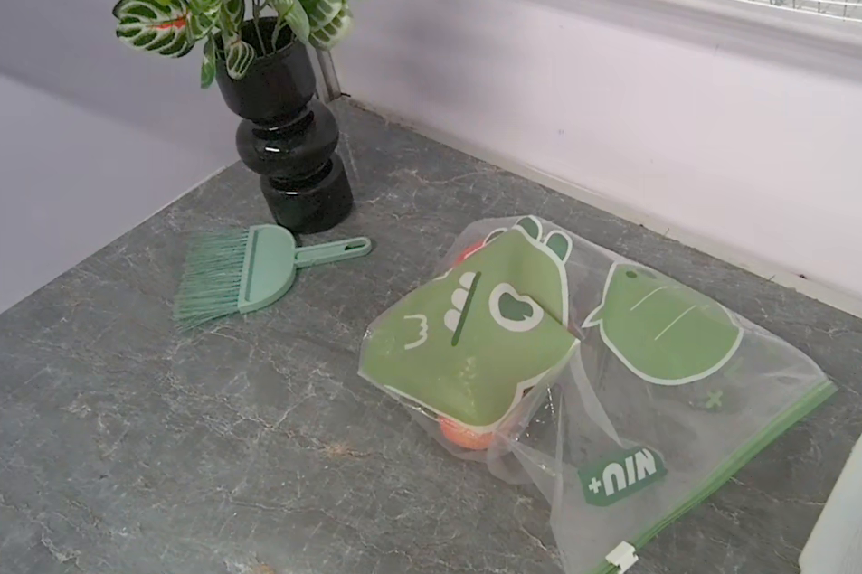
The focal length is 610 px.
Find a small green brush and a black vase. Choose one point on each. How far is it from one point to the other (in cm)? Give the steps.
Small green brush: pixel (243, 265), depth ≈ 63.9 cm
Black vase: pixel (286, 136), depth ≈ 60.4 cm
Gap across the image ≈ 12.7 cm
Depth gap = 63.9 - 60.4 = 3.5 cm
Straight-line distance = √(gap across the image² + depth gap²) = √(12.7² + 3.5²) = 13.2 cm
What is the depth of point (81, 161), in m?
0.67
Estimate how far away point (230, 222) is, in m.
0.69
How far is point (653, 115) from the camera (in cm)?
58.8
